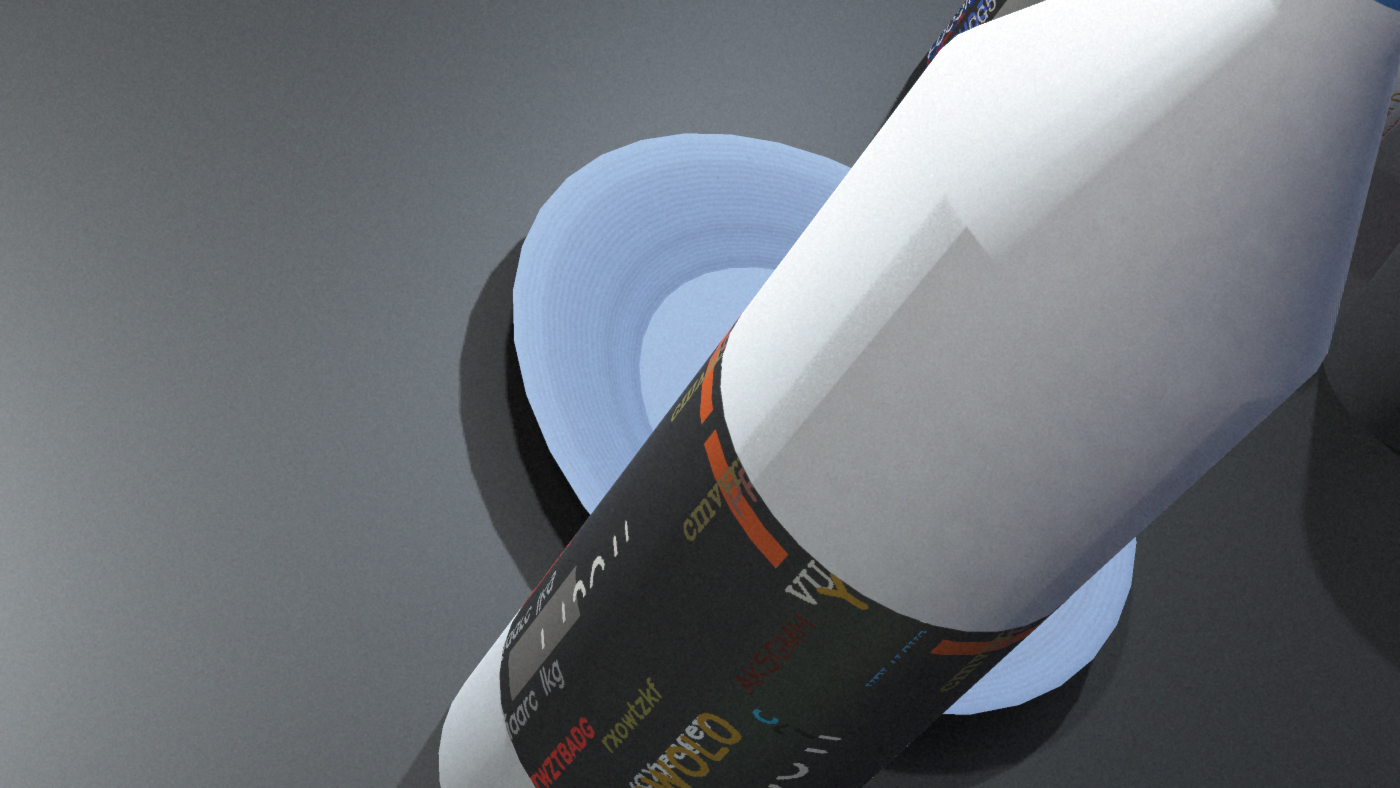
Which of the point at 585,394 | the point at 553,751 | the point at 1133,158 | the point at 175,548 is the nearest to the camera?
the point at 1133,158

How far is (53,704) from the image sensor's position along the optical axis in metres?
0.477

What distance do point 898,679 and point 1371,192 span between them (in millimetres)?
564

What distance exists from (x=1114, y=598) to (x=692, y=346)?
15.1 cm

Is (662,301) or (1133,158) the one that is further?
(662,301)

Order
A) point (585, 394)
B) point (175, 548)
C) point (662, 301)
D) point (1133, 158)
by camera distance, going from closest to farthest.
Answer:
point (1133, 158) → point (175, 548) → point (585, 394) → point (662, 301)

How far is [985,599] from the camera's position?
0.393m

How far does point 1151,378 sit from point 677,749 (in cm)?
14.8

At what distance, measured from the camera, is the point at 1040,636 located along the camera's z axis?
2.031ft

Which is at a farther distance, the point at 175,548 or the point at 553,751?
the point at 175,548

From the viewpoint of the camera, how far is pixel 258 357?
1.855 feet

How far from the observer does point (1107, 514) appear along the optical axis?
375 millimetres

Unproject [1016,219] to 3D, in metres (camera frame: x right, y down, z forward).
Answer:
(0.052, -0.029, 0.343)

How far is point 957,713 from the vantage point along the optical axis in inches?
22.87

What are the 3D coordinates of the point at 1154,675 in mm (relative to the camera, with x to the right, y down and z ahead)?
(142, 88, 652)

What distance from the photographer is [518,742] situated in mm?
477

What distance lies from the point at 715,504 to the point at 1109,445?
8.6 centimetres

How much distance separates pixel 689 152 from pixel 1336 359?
279 mm

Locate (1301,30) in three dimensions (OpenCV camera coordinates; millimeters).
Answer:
(94, -57, 326)

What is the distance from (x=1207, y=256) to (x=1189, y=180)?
13mm

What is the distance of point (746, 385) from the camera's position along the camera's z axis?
1.314ft

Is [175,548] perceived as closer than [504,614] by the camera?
Yes

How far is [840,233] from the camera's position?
0.378 m
